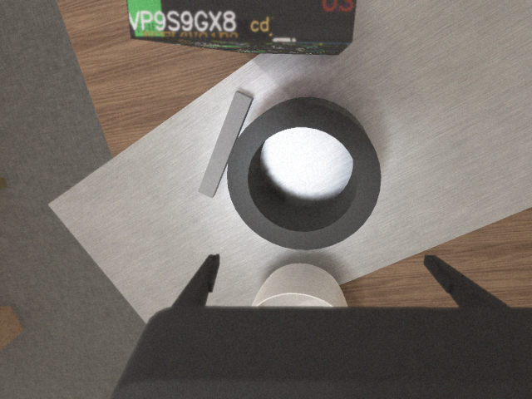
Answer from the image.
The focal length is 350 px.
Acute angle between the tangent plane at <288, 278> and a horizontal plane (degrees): 85°
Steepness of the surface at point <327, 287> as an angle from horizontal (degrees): 85°
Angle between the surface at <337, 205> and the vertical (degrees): 0°
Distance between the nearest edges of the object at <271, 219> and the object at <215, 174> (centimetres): 0.6 cm
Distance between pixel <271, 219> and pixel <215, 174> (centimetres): 6.8 cm
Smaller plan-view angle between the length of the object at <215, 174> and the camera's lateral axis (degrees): 66°
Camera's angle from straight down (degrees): 23°
